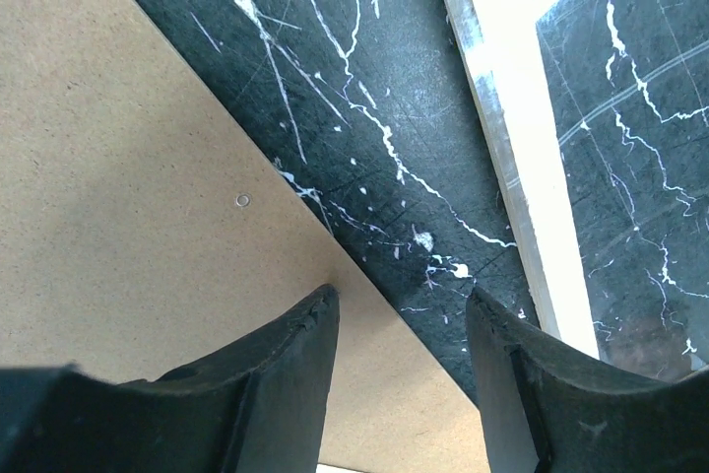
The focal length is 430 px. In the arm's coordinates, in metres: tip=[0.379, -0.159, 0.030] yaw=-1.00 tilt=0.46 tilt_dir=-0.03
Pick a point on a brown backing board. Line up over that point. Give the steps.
Brown backing board: at (149, 270)
Where the gripper would land: (392, 274)
Error right in the image ≈ -0.077 m
Error up in the image ≈ 0.016 m
Image right, in the arm's axes = (cos(yaw), sin(yaw)) = (cos(-1.00), sin(-1.00)) = (0.540, -0.841)
Image up, in the arm's axes = (-sin(yaw), cos(yaw)) = (0.841, 0.540)
Move = error right × image right + error up × image up = -0.077 × (0.540, -0.841) + 0.016 × (0.841, 0.540) = (-0.028, 0.073) m
Target = tip + move = (0.379, -0.159) + (-0.028, 0.073) = (0.351, -0.086) m
Distance to move = √((-0.028)² + 0.073²) = 0.078 m
Lined up before the move (within 0.02 m)? 0.078 ≥ 0.02, so no
